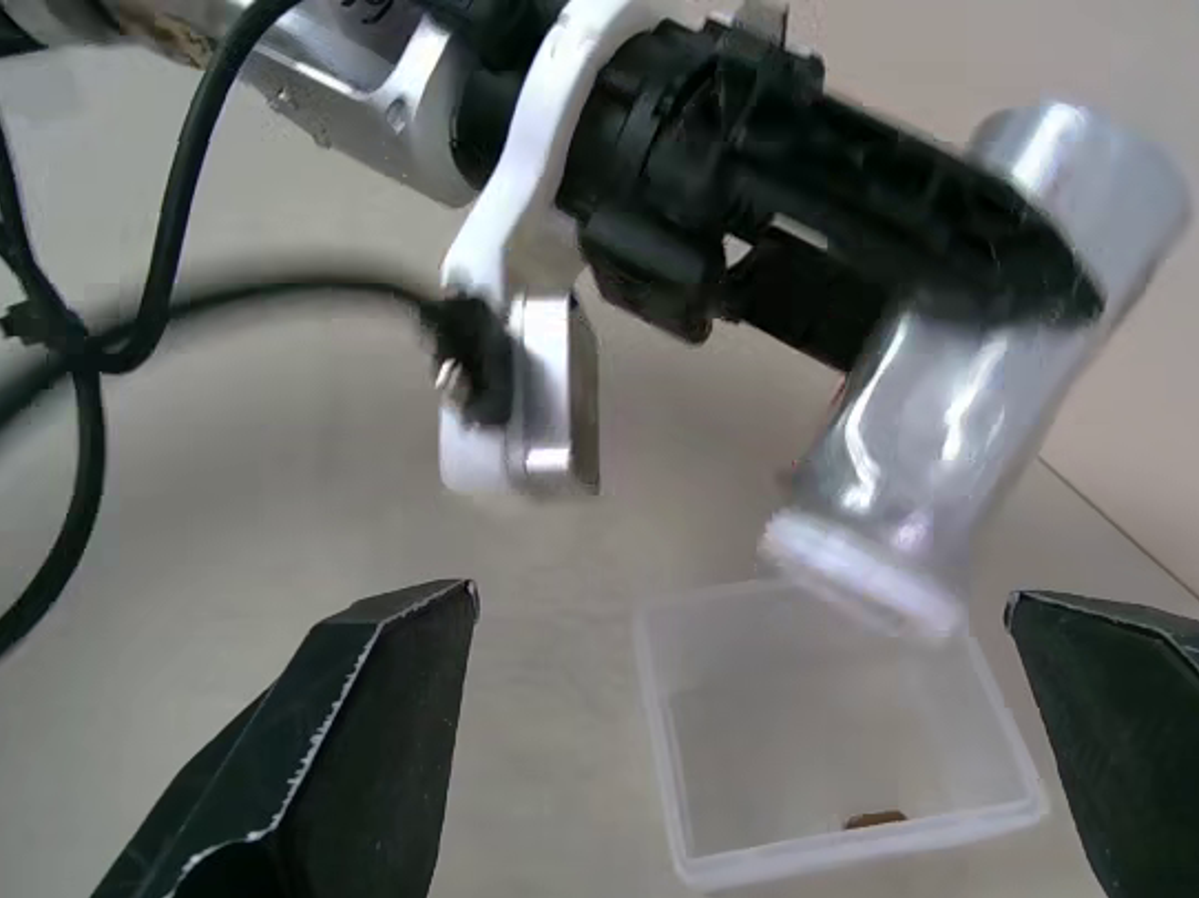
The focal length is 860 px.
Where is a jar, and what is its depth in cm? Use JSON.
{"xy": [978, 379], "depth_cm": 16.7}
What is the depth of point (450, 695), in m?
0.094
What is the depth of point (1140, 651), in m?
0.077
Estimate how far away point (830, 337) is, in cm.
19.7
